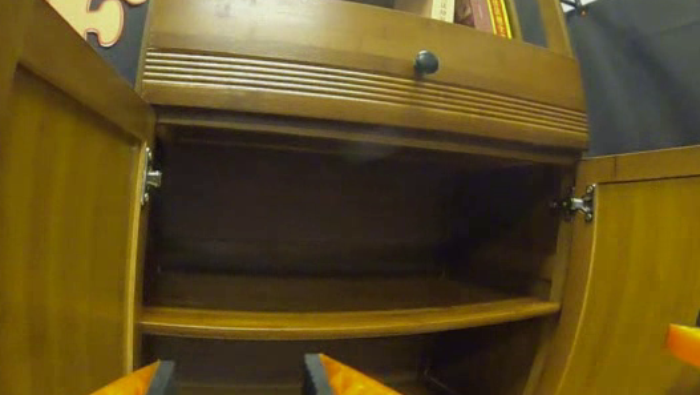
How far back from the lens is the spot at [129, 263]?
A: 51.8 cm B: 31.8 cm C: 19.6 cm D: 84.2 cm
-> B: 31.8 cm
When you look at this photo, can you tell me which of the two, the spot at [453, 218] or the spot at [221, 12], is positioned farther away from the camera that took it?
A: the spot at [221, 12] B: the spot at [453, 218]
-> B: the spot at [453, 218]
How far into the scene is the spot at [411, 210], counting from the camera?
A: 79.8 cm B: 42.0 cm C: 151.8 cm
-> A: 79.8 cm
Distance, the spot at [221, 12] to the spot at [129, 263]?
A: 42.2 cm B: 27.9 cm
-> B: 27.9 cm
